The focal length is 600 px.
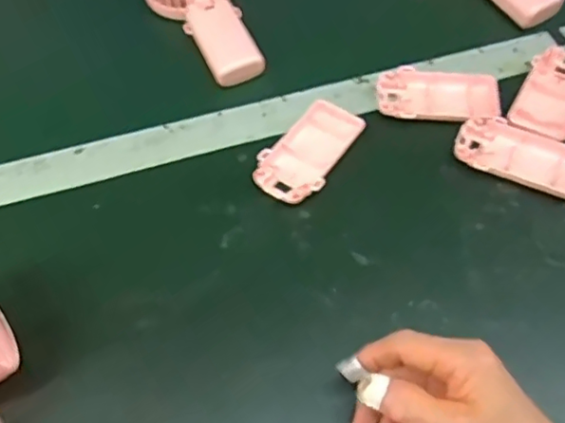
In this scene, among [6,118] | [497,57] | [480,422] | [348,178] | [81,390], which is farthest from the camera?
[6,118]

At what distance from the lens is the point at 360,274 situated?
0.422 m

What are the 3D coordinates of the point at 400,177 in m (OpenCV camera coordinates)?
(0.090, -0.026, 0.456)

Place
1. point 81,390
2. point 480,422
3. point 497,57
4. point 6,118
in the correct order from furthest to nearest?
point 6,118, point 497,57, point 81,390, point 480,422

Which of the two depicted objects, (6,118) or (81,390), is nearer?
(81,390)

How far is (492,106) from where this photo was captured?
482 mm

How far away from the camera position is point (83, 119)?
2.202 ft

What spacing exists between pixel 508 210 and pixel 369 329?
0.141 metres

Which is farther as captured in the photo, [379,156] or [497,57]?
[497,57]

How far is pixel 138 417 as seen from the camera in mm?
401

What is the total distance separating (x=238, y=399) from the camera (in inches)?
16.00

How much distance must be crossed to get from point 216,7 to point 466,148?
269mm

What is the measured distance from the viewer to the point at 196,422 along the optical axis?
40.1 cm

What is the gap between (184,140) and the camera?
0.488 meters

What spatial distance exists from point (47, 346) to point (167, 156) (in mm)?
168

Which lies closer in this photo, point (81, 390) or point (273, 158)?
point (81, 390)

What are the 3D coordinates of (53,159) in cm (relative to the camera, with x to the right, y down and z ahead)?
(-18.4, -4.2, 48.7)

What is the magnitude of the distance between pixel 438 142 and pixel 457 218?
0.066 meters

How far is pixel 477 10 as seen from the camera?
608 millimetres

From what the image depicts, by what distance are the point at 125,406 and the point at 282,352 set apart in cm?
11.1

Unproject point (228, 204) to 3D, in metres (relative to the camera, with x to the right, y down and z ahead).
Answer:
(-0.041, -0.005, 0.454)

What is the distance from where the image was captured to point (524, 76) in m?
0.510

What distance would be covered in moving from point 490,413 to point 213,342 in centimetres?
19.7
